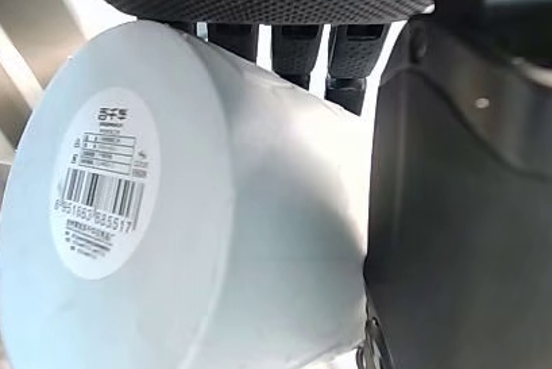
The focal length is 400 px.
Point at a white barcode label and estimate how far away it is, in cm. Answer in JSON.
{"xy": [105, 179], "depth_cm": 7.0}
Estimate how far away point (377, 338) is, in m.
0.066
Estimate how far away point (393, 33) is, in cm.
11.3
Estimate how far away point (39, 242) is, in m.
0.078
